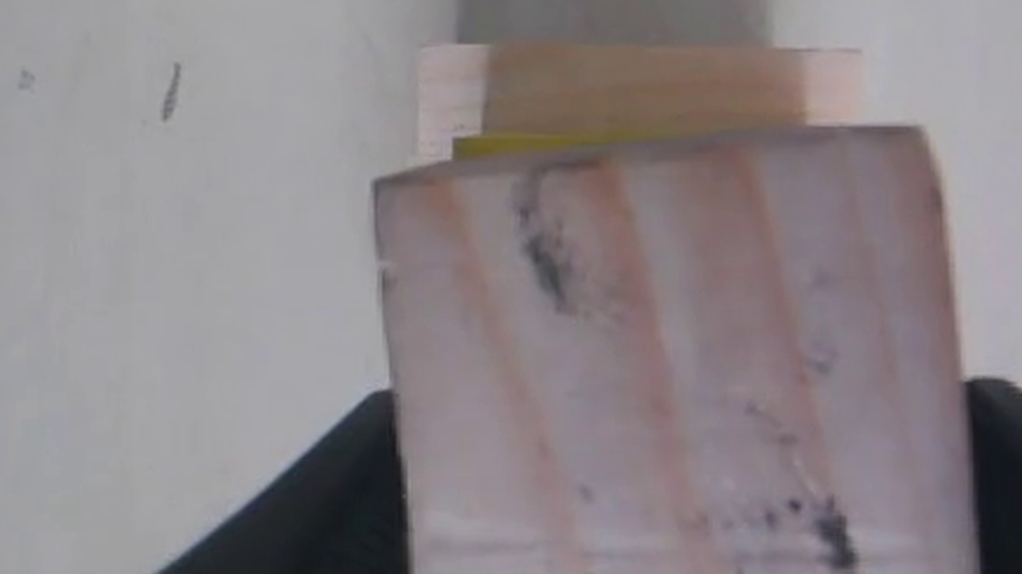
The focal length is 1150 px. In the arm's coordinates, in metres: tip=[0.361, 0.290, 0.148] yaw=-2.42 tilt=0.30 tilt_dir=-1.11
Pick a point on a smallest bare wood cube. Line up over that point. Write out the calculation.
Smallest bare wood cube: pixel (685, 427)
Going straight down, the gripper lands at: (694, 475)
Offset right in the image ≈ -0.003 m
Offset up in the image ≈ 0.010 m
Image right, in the arm's axes = (cos(yaw), sin(yaw)) = (cos(-2.42), sin(-2.42)) = (-0.751, -0.661)
Image up, in the arm's axes = (-sin(yaw), cos(yaw)) = (0.661, -0.751)
Move = offset right · image right + offset up · image up = -0.003 · (-0.751, -0.661) + 0.010 · (0.661, -0.751) = (0.009, -0.006) m
New position = tip + move = (0.361, 0.290) + (0.009, -0.006) = (0.370, 0.284) m
Distance to move = √(0.009² + (-0.006)²) = 0.011 m
Lined up already (within 0.02 m)? 0.011 < 0.02, so yes
